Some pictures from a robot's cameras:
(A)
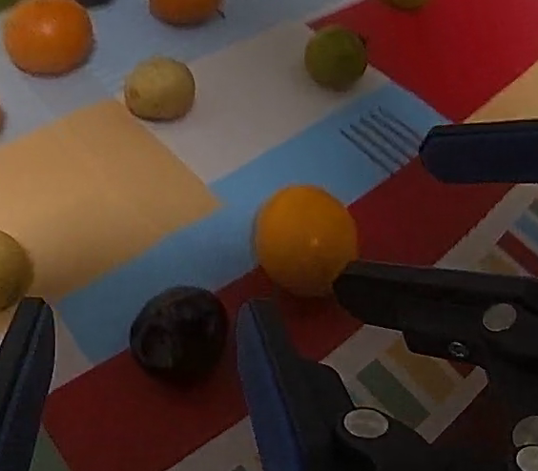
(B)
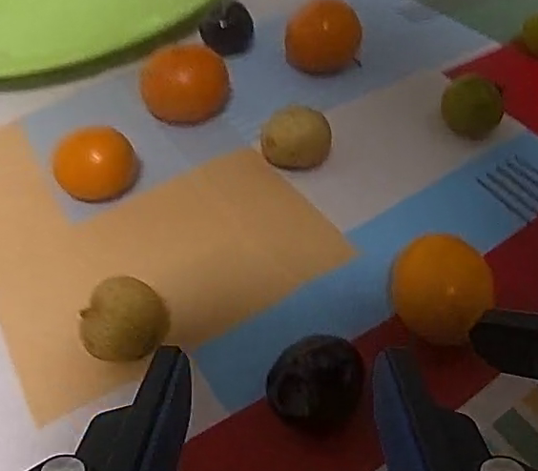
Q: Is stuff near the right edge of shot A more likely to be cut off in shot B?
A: yes
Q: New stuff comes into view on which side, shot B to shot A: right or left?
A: right
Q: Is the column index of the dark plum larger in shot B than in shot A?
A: yes
